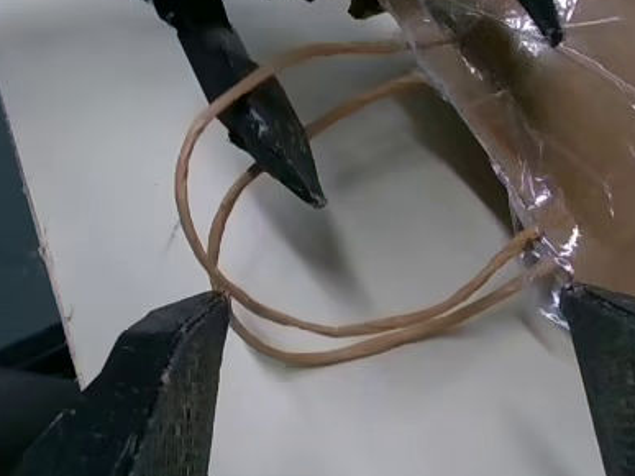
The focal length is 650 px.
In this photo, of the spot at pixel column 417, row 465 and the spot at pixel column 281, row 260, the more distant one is the spot at pixel column 281, row 260.
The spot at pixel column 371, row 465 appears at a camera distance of 6.7 inches.
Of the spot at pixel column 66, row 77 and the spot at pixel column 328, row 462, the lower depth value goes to the spot at pixel column 328, row 462.
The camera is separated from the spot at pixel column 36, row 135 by 10.5 inches.
